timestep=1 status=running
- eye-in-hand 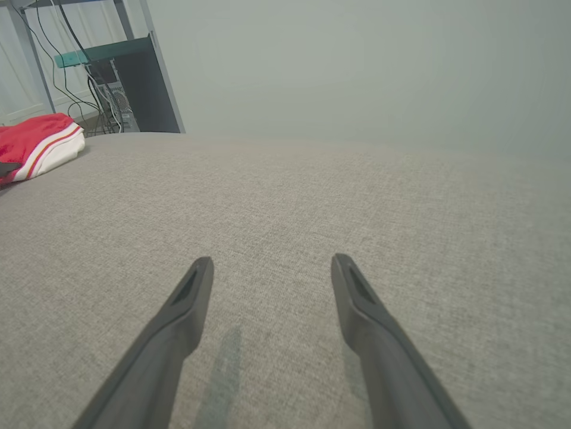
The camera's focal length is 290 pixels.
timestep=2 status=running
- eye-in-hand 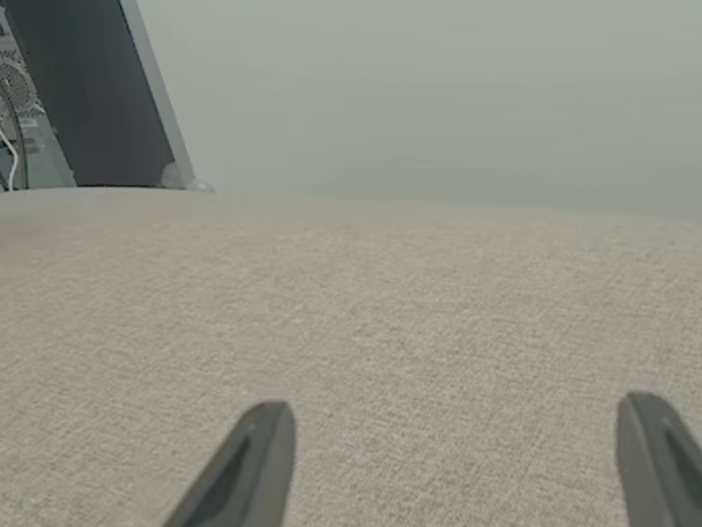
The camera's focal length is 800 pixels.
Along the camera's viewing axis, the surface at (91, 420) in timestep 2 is 10.1 inches out.
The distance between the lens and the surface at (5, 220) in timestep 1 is 9.1 inches.
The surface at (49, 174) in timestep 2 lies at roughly 63.3 inches from the camera.
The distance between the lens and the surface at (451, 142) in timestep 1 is 20.6 inches.
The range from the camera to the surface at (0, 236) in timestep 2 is 18.7 inches.
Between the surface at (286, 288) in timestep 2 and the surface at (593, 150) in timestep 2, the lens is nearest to the surface at (286, 288) in timestep 2.
